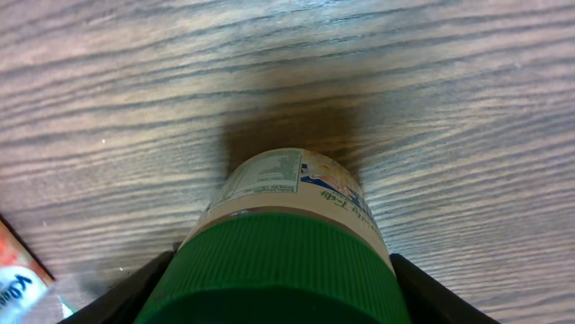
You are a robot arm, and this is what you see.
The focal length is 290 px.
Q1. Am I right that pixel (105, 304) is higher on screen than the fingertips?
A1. No.

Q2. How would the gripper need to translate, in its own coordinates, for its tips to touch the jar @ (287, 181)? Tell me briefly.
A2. Approximately 0.1 centimetres to the right, 2.6 centimetres up and 1.1 centimetres forward.

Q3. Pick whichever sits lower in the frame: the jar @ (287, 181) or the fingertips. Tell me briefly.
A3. In the frame, the fingertips appear lower than the jar @ (287, 181).

